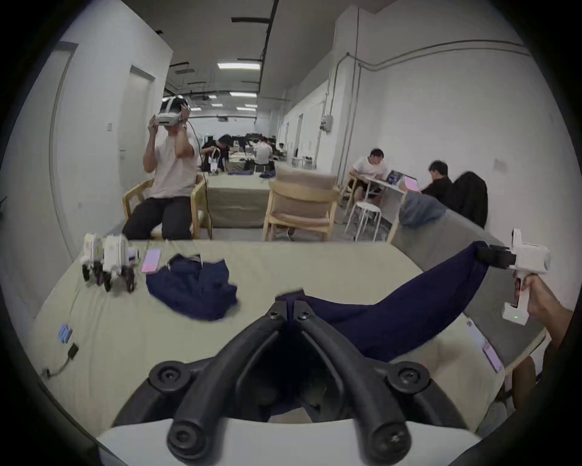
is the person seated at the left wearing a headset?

Yes, a white one

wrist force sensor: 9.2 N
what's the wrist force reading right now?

9.2 N

Can you tell how far the spot at pixel <322, 250> is from the camera (m)? Number only.

0.88

the spot at pixel <302, 162> vs the spot at pixel <406, 176>, which is further away

spot at pixel <302, 162>

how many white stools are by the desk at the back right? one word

One

In this image, is the spot at pixel <375, 295> over 0.8 m away from the camera?

No.

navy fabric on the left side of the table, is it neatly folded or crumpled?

Crumpled

In this picture, how far from the camera is the phone at <150, 259> (m)? Number only.

0.59

